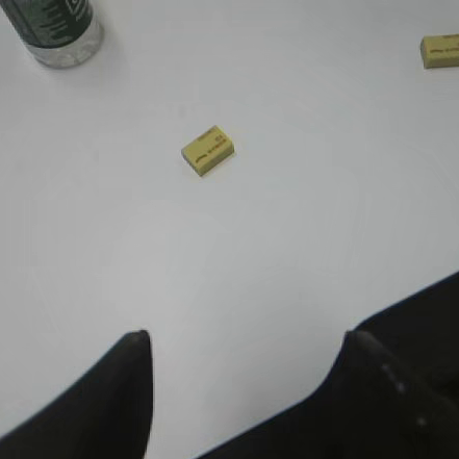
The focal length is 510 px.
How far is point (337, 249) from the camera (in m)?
0.34
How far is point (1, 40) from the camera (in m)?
0.42
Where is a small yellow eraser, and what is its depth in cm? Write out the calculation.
Position in the image: (212, 146)
Edges: (190, 164), (226, 136)
Span in pixels = √((226 − 190)² + (164 − 136)²) = 46 px
True span ≈ 3.2 cm
Distance from the camera = focal length × true span / span in pixels = 510 × 3.2 / 46 = 35.5 cm
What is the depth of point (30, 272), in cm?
34.1
